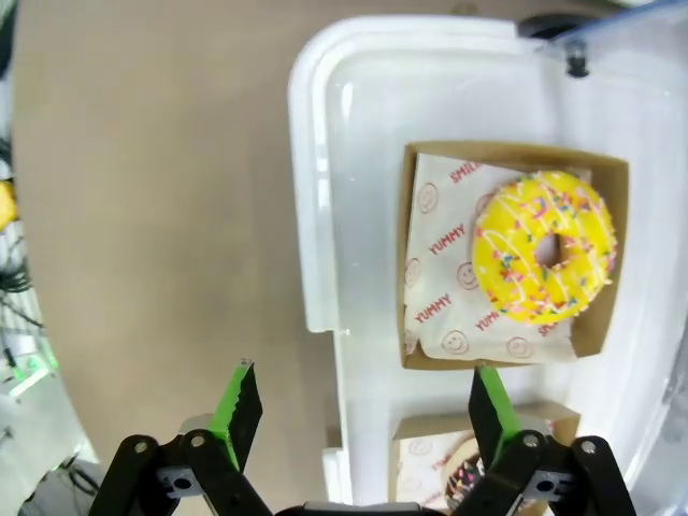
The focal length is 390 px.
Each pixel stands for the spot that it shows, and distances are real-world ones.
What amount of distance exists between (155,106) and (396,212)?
0.17 metres

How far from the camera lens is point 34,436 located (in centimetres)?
36.2

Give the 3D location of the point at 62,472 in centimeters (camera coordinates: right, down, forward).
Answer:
(-154.5, 113.9, 153.1)

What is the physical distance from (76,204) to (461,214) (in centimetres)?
27.1

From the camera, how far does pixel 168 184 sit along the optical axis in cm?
23.8

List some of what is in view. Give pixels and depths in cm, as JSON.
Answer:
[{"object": "yellow sprinkled donut", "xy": [545, 263], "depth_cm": 21.9}]

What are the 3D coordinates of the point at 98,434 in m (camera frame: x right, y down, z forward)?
(-0.242, 0.167, 0.307)

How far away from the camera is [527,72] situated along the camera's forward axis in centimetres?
19.7

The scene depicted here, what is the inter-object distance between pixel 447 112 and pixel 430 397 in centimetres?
19.1

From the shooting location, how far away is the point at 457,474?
0.822 feet

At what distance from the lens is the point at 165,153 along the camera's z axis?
0.23 metres

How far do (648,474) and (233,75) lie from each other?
1.608ft

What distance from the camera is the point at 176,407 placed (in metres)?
0.29

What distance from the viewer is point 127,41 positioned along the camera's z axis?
210mm

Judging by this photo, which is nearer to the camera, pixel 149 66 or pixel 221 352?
pixel 149 66

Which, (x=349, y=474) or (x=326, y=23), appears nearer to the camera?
(x=326, y=23)

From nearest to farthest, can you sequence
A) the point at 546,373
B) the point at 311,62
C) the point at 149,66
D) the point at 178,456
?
the point at 178,456 → the point at 311,62 → the point at 149,66 → the point at 546,373

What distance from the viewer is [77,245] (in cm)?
25.3
